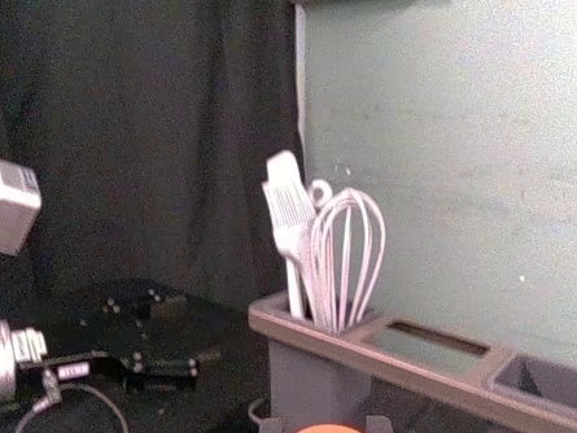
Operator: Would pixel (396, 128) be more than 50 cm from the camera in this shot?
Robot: yes
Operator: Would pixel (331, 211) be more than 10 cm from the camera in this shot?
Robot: yes
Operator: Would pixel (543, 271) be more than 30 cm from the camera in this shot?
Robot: yes
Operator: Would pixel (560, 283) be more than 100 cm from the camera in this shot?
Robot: no
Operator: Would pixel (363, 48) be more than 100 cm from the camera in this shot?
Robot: no
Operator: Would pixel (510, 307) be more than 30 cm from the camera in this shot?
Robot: yes
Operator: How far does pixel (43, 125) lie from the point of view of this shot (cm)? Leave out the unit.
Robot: 76.7
